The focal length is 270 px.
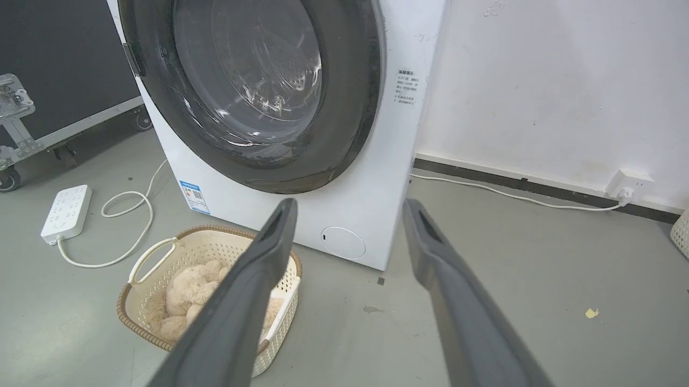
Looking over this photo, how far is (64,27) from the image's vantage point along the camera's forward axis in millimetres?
843

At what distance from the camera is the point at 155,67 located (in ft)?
1.633

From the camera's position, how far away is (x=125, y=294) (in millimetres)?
457

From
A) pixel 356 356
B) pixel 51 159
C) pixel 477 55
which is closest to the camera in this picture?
pixel 356 356

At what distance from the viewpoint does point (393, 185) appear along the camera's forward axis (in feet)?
1.603

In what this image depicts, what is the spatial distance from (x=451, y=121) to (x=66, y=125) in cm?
140.2

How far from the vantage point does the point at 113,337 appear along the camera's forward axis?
1.768 feet

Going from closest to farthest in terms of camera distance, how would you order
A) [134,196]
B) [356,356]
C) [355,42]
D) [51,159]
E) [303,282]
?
[355,42] → [356,356] → [303,282] → [134,196] → [51,159]

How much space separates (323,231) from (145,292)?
37.9 centimetres

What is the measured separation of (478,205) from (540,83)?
41.2cm

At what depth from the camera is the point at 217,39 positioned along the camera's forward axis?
0.493 meters

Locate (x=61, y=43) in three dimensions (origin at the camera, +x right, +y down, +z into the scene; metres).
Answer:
(-0.977, -0.512, 0.849)

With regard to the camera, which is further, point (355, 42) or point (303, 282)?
point (303, 282)

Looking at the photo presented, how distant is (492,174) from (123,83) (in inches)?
60.65

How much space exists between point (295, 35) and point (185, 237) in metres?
0.469

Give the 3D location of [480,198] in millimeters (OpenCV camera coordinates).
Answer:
(485, 27, 936)

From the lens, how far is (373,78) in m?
0.346

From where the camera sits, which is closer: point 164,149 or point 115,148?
point 164,149

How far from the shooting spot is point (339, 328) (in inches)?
22.74

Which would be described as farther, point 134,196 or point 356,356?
point 134,196

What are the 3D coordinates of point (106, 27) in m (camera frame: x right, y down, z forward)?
(-0.913, -0.632, 0.964)

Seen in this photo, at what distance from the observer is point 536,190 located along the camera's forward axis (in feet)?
3.087

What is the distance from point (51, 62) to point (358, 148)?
1171 millimetres
